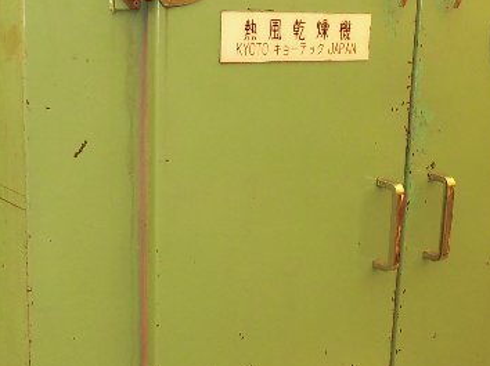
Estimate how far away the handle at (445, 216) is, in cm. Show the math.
Edges: (442, 174), (438, 261)
Physical span ≈ 17.0 cm
Span in the image = √((442 - 438)² + (261 - 174)²) = 87 px
Focal length ≈ 980 px
Distance = focal length · physical span / span in the image = 980 · 17.0 / 87 = 191.5 cm
